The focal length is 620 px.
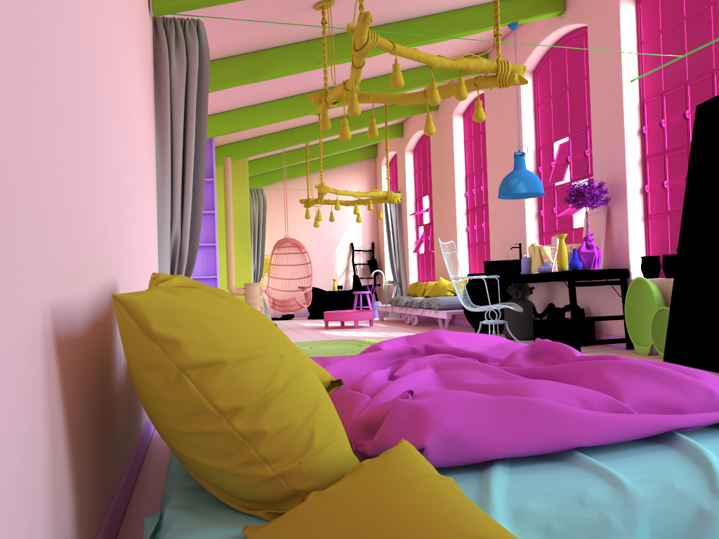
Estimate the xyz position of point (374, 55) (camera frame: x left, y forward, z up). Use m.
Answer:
(-0.16, 6.76, 2.41)

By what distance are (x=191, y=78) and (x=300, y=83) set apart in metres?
3.67

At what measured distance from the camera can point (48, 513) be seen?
3.88 feet

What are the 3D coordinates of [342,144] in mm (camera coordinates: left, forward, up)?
(339, 12806, 2711)

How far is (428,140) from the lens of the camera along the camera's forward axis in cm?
1232

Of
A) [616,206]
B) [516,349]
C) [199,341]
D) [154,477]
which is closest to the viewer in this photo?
[199,341]

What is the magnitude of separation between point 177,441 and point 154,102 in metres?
3.53

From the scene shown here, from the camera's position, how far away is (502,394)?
2029mm

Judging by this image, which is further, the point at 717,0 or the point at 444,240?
the point at 444,240

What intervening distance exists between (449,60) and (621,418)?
354 centimetres

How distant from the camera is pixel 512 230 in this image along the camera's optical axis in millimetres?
8641

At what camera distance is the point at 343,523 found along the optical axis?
1.24m

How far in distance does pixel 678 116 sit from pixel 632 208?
37.6 inches

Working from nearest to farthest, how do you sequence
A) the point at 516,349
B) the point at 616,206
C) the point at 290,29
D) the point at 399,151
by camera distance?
the point at 516,349 < the point at 290,29 < the point at 616,206 < the point at 399,151

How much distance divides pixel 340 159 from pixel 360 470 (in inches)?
546

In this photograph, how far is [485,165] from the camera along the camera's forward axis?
390 inches

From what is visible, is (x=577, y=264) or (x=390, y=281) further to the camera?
(x=390, y=281)

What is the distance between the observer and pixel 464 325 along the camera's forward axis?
1029 centimetres

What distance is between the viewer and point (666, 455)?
183cm

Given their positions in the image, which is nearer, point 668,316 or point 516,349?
point 516,349

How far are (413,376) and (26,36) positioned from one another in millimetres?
1635

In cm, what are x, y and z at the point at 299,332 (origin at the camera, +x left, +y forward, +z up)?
(97, 1009, -90)

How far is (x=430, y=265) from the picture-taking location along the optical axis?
491 inches
